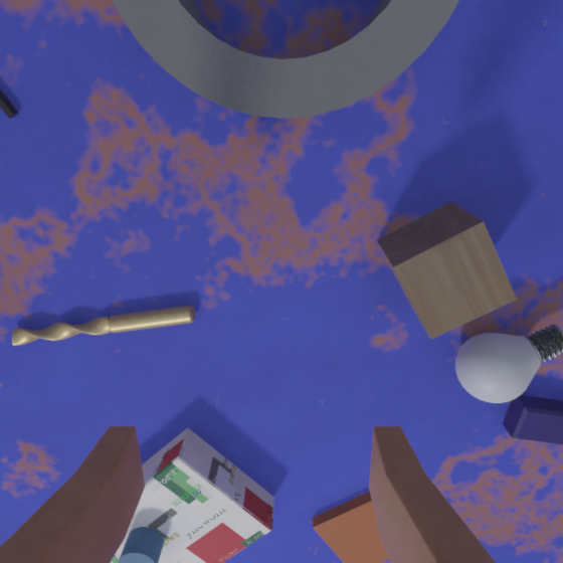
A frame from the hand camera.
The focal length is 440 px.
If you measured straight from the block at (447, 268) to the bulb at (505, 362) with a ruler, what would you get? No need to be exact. 6 cm
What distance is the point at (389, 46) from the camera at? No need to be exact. 13 cm
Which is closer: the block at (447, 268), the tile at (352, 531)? The block
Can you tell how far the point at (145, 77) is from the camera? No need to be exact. 18 cm
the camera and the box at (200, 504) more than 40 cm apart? No
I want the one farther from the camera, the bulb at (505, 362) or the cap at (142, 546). The cap
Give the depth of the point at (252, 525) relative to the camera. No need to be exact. 24 cm
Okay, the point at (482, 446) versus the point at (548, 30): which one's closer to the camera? The point at (548, 30)
